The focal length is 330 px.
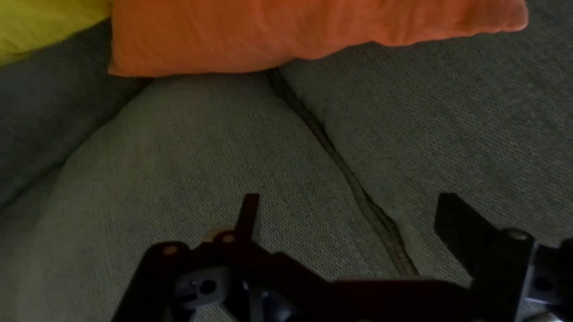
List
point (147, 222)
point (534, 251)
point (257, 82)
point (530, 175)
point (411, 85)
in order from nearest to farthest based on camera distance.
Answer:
point (534, 251)
point (530, 175)
point (411, 85)
point (147, 222)
point (257, 82)

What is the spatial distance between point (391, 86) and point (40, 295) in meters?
0.448

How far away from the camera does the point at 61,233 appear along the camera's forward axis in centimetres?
39.2

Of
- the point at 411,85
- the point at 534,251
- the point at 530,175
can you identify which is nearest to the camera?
the point at 534,251

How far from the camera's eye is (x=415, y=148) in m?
0.290

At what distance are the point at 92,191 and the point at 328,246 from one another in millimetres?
291

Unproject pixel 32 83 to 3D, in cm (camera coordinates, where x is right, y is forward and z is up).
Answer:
(-36.9, 47.5, 11.5)

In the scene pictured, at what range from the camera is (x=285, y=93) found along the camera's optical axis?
40.6 cm

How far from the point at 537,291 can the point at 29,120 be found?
2.038 feet

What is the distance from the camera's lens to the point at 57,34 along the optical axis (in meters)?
0.367

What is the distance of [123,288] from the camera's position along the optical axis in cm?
32.5

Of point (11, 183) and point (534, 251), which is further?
point (11, 183)

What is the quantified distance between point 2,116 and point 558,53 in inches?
26.54

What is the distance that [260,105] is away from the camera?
37.1 centimetres

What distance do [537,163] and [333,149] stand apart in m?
0.176

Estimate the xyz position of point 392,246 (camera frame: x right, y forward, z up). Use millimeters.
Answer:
(95, 297, -76)

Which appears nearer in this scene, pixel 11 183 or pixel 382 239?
pixel 382 239

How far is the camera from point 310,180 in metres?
0.319

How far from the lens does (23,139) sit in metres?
0.508

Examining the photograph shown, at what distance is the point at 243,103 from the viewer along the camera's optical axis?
0.375 meters

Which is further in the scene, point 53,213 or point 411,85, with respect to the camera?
point 53,213

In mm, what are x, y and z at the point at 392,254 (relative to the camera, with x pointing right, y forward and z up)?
(93, 293, -82)

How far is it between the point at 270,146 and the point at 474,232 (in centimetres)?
23.5
